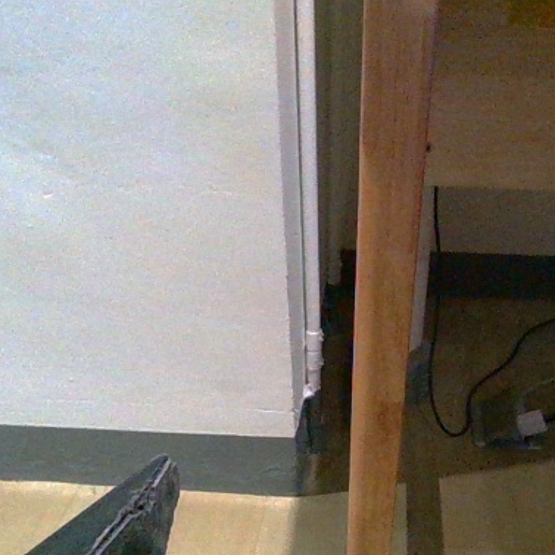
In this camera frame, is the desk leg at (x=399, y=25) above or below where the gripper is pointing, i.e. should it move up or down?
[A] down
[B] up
[B] up
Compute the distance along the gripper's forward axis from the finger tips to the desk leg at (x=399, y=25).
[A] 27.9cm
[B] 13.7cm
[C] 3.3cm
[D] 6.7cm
[A] 27.9cm
